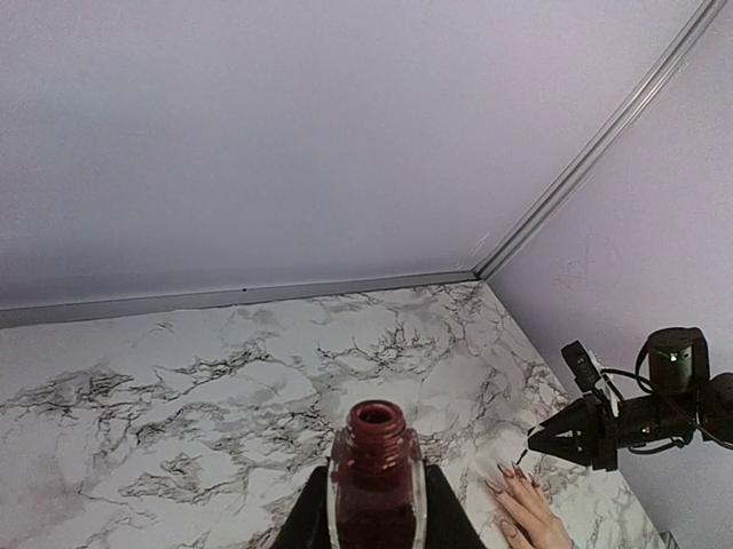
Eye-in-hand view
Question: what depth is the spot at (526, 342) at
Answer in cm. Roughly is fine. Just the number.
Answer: 70

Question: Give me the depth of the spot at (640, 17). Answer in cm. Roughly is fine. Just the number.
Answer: 39

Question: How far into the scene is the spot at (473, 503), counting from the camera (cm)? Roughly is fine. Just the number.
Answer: 38

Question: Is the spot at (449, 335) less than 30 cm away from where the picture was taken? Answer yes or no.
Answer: no

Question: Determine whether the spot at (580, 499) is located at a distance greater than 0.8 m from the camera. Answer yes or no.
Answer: no

